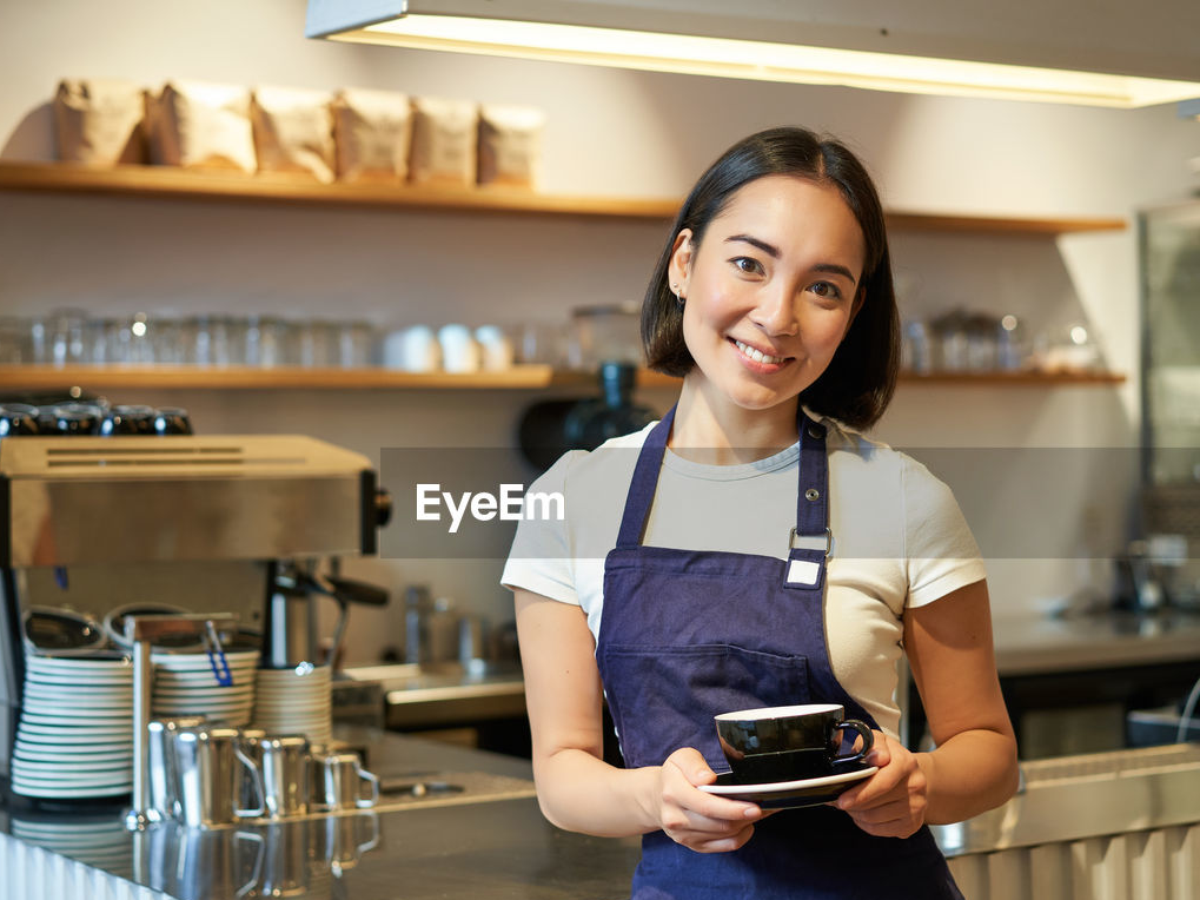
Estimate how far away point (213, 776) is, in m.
2.203
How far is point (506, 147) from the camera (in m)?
4.445
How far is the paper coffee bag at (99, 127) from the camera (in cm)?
396.3
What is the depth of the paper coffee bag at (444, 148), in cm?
434.4
